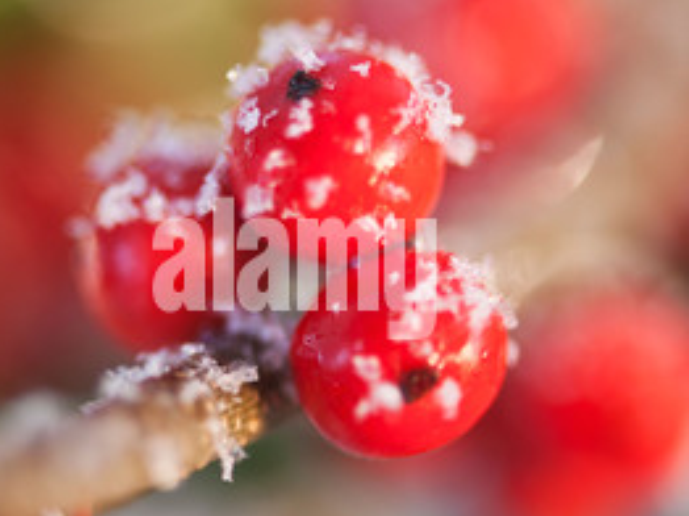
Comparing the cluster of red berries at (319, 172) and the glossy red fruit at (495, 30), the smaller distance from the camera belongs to the cluster of red berries.
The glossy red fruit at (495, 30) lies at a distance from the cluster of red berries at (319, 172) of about 30mm.
